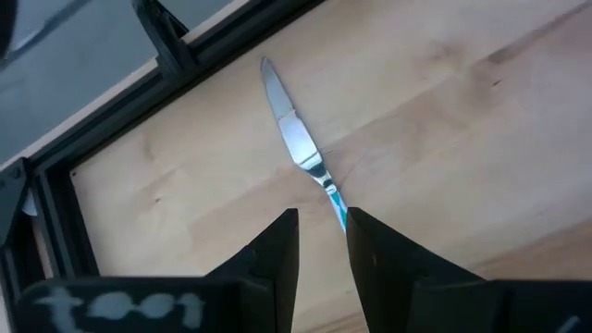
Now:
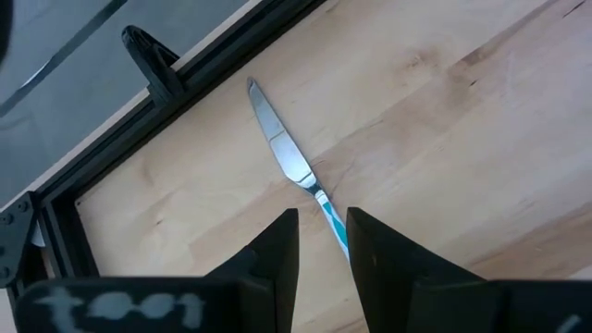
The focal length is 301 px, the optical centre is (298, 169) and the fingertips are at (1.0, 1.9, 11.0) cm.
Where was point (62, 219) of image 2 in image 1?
[56, 190]
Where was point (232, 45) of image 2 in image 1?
[249, 21]
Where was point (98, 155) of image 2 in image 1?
[97, 126]
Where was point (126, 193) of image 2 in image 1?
[125, 168]
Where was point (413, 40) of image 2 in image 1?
[441, 34]
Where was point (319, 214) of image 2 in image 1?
[327, 203]
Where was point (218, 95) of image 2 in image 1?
[230, 73]
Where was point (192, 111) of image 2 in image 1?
[202, 87]
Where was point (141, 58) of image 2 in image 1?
[151, 26]
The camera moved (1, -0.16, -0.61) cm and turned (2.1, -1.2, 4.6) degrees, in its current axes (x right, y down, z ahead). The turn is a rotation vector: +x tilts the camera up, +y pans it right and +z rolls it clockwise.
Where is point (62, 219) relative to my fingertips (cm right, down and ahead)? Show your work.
In image 1: (56, 190)
Lens distortion: small
With the camera's turn undone = (56, 190) rotated by (-2.1, 1.2, -4.6) degrees = (68, 220)
Disparity in x = 68 - 62 = 6 px, too small to triangulate
Depth by eye ~ 25.5 cm
Right of the camera ~ -20.3 cm
Down from the camera ~ 4.3 cm
From the fingertips = (right, down, depth) - fingertips = (-20.3, 4.3, 25.5) - (1.0, 1.9, 11.0) = (-21.3, 2.4, 14.5) cm
Between the fingers? no
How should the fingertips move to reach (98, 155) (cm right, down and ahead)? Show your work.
In image 1: (97, 126)
Lens distortion: small
With the camera's turn undone = (97, 126) rotated by (-2.1, 1.2, -4.6) degrees = (104, 153)
Disparity in x = 104 - 98 = 6 px, too small to triangulate
Depth by eye ~ 24.9 cm
Right of the camera ~ -16.7 cm
Down from the camera ~ -1.1 cm
From the fingertips = (right, down, depth) - fingertips = (-16.7, -1.1, 24.9) - (1.0, 1.9, 11.0) = (-17.7, -3.0, 13.9) cm
Between the fingers? no
